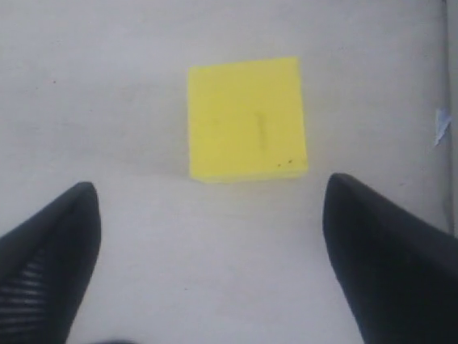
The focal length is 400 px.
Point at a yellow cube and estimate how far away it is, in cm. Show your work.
Position in the image: (245, 104)
Edge pixels: (189, 125), (302, 116)
Size in pixels = sqrt((302 - 189)^2 + (125 - 116)^2) = 113 px
Actual size ≈ 6.2 cm
Depth = focal length * actual size / size in pixels = 400 * 6.2 / 113 = 21.9 cm
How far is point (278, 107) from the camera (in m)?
0.217
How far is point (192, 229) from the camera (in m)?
0.262
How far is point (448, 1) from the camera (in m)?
0.251
